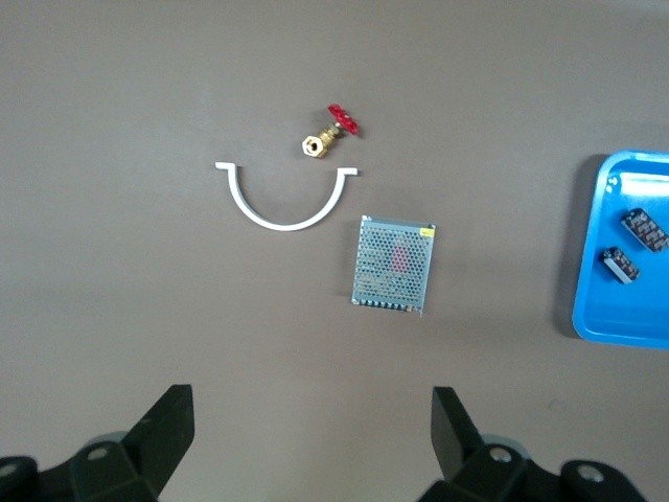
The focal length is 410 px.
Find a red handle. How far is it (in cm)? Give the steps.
Location: (349, 124)
Opposite edges: (330, 105), (356, 132)
Size in pixels = √((356 - 330)² + (132 - 105)²) = 37 px
Actual size ≈ 4.9 cm
Depth = focal length × actual size / size in pixels = 410 × 4.9 / 37 = 54.3 cm
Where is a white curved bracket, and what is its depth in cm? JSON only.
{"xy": [226, 166], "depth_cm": 56.6}
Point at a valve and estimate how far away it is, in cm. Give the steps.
Location: (315, 146)
Opposite edges: (308, 155), (347, 115)
Size in pixels = √((347 - 308)² + (155 - 115)²) = 56 px
Actual size ≈ 7.5 cm
Depth = focal length × actual size / size in pixels = 410 × 7.5 / 56 = 54.9 cm
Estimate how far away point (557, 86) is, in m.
0.55
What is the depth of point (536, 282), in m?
0.59
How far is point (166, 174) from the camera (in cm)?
59.6
